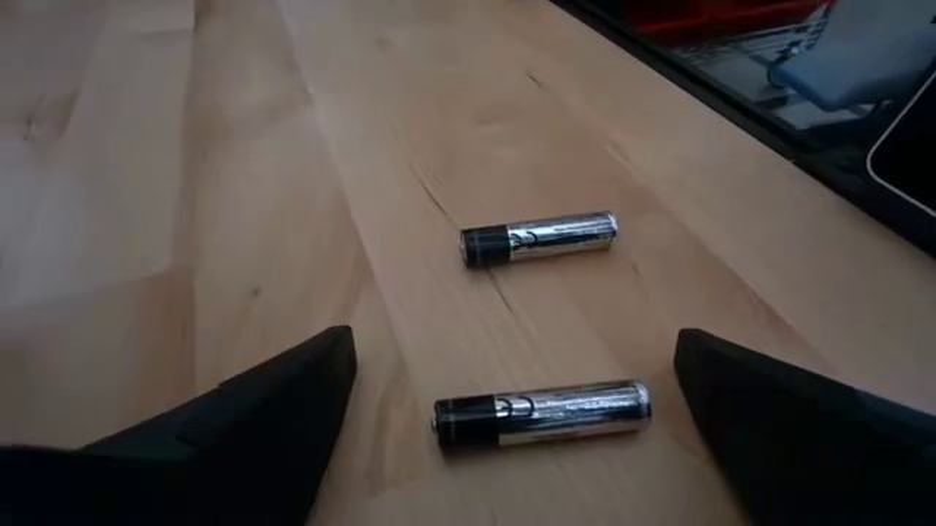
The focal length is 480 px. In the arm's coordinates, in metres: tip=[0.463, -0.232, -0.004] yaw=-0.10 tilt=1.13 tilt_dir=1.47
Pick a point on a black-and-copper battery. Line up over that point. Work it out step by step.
Black-and-copper battery: at (508, 418)
Spot straight below the gripper: (515, 350)
Offset right in the image: about -0.003 m
Offset up in the image: about -0.019 m
Image right, in the arm's axes = (cos(yaw), sin(yaw)) = (cos(-0.10), sin(-0.10)) = (0.995, -0.100)
Image up, in the arm's axes = (-sin(yaw), cos(yaw)) = (0.100, 0.995)
Move = offset right * image right + offset up * image up = -0.003 * (0.995, -0.100) + (-0.019) * (0.100, 0.995) = (-0.005, -0.019) m
Goal = tip + move = (0.463, -0.232) + (-0.005, -0.019) = (0.458, -0.251) m
Distance to move = sqrt((-0.005)^2 + (-0.019)^2) = 0.01965 m
Lined up before moving (within 0.02 m)? 0.01965 < 0.02, so yes
